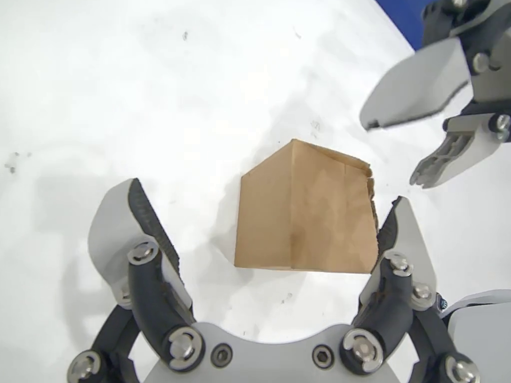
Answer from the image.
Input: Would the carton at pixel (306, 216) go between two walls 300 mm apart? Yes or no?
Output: Yes
